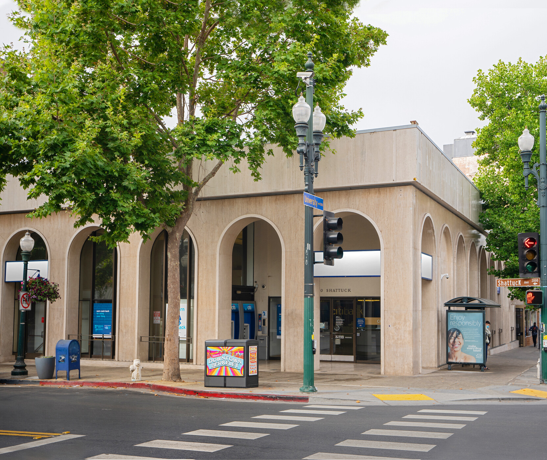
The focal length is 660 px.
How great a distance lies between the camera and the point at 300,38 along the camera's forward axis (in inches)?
726

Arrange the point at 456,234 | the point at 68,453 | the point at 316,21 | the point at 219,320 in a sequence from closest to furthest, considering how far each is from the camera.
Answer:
the point at 68,453
the point at 316,21
the point at 219,320
the point at 456,234

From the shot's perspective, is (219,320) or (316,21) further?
(219,320)

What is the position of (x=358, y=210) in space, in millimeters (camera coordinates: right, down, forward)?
(2758, -644, 21597)

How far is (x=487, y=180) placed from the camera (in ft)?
101

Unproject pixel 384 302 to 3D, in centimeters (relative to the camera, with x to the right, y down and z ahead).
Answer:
(347, 229, 2082)

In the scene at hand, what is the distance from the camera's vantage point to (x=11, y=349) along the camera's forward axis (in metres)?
28.6

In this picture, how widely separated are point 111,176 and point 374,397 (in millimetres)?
8315

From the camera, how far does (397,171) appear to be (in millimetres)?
20867

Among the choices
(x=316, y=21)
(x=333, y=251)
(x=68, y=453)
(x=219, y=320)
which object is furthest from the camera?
(x=219, y=320)

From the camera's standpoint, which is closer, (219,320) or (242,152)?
(242,152)

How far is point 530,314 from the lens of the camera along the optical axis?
55171mm

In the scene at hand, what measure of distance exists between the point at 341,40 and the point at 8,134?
9.62 metres

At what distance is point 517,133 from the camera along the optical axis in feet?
89.8

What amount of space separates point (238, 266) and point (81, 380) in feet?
28.6

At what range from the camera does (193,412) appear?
13362 millimetres

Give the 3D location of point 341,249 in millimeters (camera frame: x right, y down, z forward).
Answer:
(1610, 466, 15668)

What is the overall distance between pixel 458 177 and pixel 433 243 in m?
4.92

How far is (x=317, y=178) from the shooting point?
870 inches

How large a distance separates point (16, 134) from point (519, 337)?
4008 centimetres

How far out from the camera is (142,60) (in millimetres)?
18893

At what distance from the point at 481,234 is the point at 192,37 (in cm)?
2104

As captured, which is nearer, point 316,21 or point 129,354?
point 316,21
